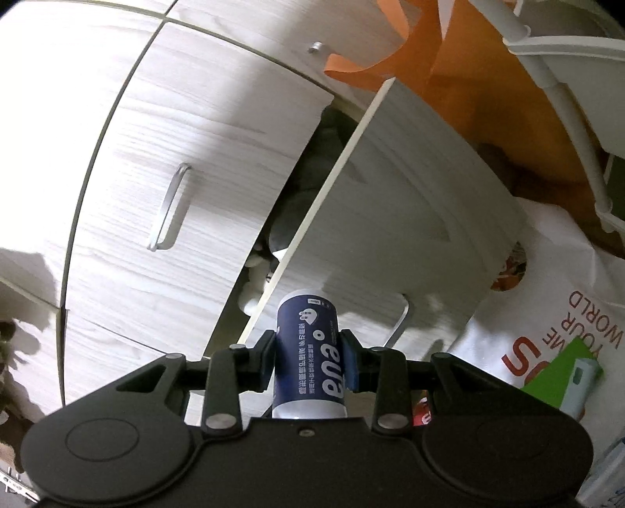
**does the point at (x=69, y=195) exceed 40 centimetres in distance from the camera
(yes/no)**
no

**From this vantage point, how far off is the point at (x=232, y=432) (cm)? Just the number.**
5.2

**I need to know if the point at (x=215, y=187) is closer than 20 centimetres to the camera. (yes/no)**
no

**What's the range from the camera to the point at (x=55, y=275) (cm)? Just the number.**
27.5

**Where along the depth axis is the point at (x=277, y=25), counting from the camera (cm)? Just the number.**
23.9

